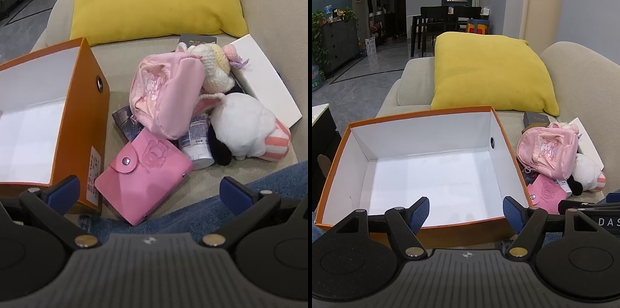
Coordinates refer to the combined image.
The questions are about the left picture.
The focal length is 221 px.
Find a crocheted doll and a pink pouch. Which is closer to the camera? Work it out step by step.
Crocheted doll: at (215, 64), depth: about 25.9 cm
Pink pouch: at (169, 93), depth: about 22.2 cm
Depths: 22.2 < 25.9
Closer: pink pouch
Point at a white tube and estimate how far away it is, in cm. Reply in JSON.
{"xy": [196, 140], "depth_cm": 27.7}
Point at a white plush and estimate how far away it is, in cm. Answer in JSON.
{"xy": [244, 125], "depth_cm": 23.9}
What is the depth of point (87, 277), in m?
0.042
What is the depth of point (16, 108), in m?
0.424
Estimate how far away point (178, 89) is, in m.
0.221
